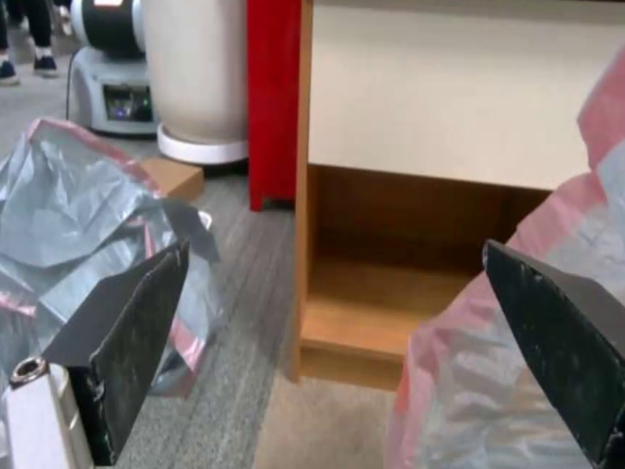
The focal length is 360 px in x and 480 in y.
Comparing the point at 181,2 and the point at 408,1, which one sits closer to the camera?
the point at 408,1

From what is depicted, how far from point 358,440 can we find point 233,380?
0.204 m

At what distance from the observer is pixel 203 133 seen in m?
1.037

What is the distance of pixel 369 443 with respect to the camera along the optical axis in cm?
48.9

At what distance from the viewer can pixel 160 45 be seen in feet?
3.158

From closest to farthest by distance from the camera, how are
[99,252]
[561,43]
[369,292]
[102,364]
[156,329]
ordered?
1. [102,364]
2. [156,329]
3. [561,43]
4. [99,252]
5. [369,292]

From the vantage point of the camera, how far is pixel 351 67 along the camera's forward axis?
393 mm

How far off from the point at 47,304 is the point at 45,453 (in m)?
0.482

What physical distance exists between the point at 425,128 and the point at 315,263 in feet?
1.056

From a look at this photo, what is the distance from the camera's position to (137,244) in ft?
1.844

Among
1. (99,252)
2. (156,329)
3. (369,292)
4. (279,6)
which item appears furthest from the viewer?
(279,6)

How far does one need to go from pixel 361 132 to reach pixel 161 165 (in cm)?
79.9

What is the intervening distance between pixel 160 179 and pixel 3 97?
1452 millimetres

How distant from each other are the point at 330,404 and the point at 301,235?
0.202 metres

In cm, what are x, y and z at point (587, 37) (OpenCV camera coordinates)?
(27.0, -14.5, 35.6)

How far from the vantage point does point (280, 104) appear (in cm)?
87.3

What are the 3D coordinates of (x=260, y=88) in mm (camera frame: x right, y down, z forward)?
(-126, -266, 864)

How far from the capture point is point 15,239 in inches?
19.71

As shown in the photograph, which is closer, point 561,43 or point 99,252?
point 561,43

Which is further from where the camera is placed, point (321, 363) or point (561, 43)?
point (321, 363)

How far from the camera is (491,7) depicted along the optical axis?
0.356 meters

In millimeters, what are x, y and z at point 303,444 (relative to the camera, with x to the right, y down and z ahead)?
(-13, 216, 481)

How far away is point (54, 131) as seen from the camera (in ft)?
1.984
